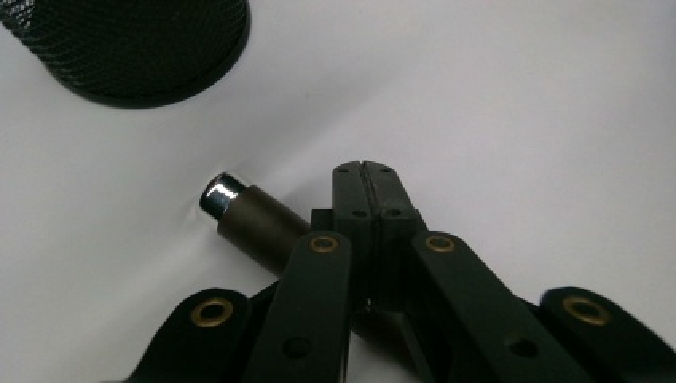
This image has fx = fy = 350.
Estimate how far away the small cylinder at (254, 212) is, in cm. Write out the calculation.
Actual size: about 1.9 cm
Opposite edges: (233, 243), (268, 193)
Size in pixels = sqrt((268 - 233)^2 + (243 - 193)^2) = 61 px
Distance = focal length * actual size / size in pixels = 350 * 1.9 / 61 = 10.9 cm
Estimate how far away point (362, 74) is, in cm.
14.5
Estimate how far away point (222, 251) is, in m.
0.116
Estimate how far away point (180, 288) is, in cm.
11.1
